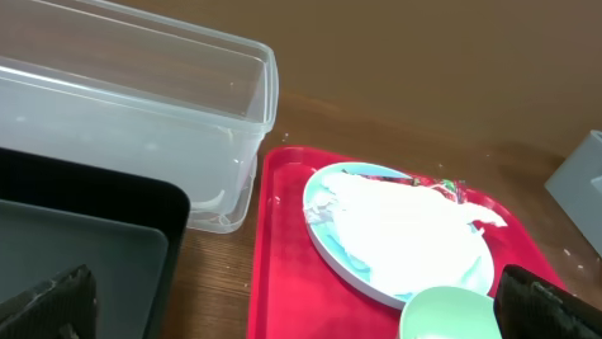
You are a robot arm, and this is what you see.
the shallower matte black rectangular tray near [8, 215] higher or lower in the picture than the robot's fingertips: Higher.
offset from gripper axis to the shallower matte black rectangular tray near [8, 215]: Left: 21 centimetres and down: 10 centimetres.
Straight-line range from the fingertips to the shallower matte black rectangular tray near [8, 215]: 28 centimetres.
